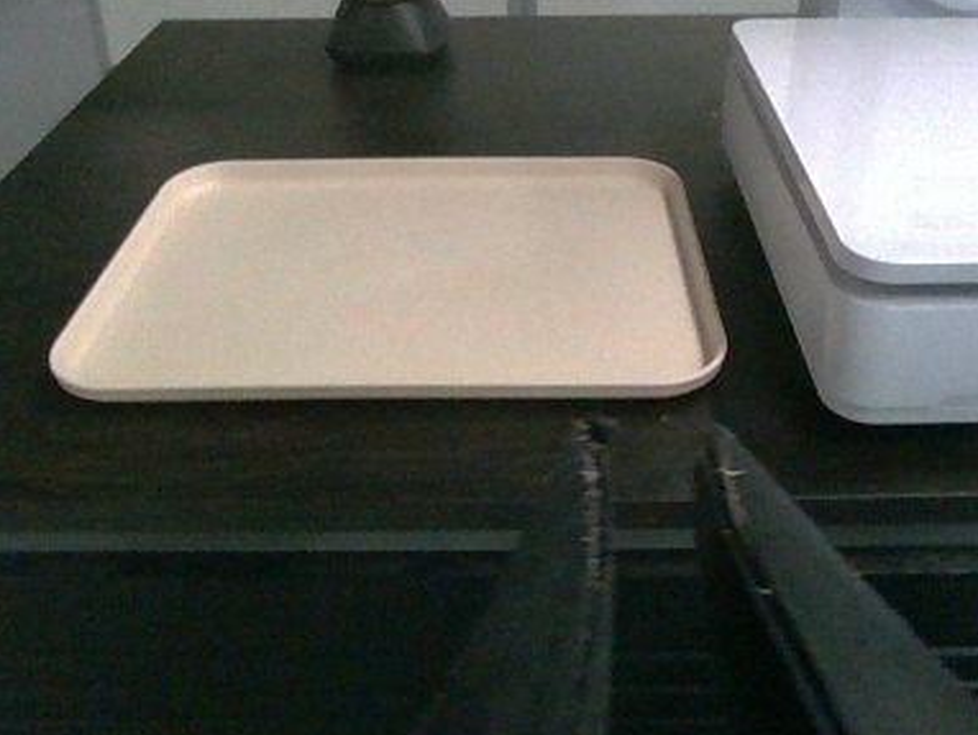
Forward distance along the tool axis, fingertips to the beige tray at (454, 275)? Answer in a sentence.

In the pointing direction, the distance still to close between the jaws and the beige tray at (454, 275) is 38.3 centimeters.

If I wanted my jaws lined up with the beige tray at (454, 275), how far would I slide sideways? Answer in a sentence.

Lining my fingers up with the beige tray at (454, 275) takes a sideways move of 5.8 centimeters left.

